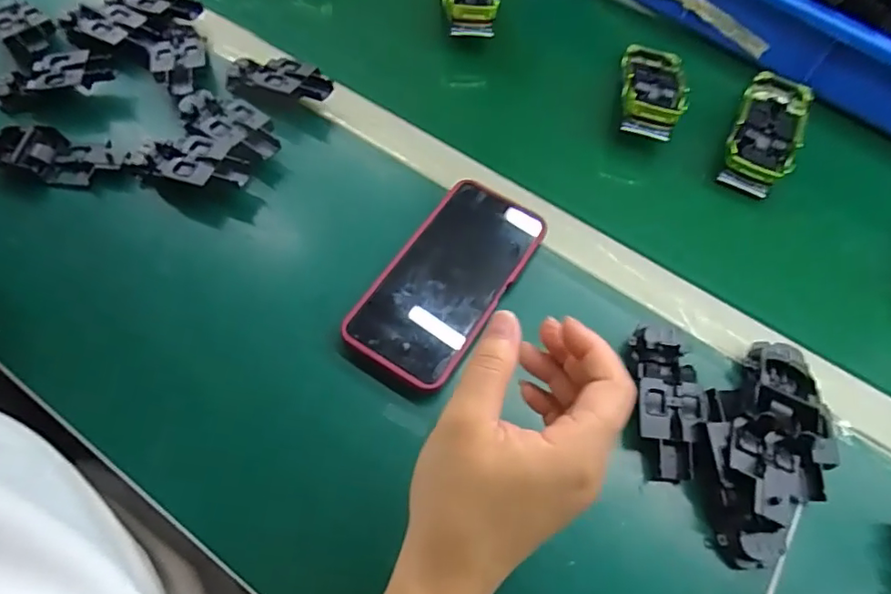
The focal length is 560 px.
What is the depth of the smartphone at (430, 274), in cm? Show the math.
Edge pixels: (501, 196), (382, 373)
True size across the view: about 15.6 cm
Size in pixels = sqrt((501 - 382)^2 + (373 - 196)^2) = 213 px
Distance from the camera = focal length * true size / size in pixels = 560 * 15.6 / 213 = 41.0 cm
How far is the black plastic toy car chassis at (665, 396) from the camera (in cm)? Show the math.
Edge pixels: (657, 328), (681, 482)
True size across the view: about 10.3 cm
Size in pixels = sqrt((681 - 657)^2 + (482 - 328)^2) = 156 px
Distance from the camera = focal length * true size / size in pixels = 560 * 10.3 / 156 = 37.0 cm
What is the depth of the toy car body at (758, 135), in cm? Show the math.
Edge pixels: (787, 79), (745, 194)
True size across the view: about 10.9 cm
Size in pixels = sqrt((787 - 745)^2 + (194 - 79)^2) = 122 px
Distance from the camera = focal length * true size / size in pixels = 560 * 10.9 / 122 = 50.0 cm
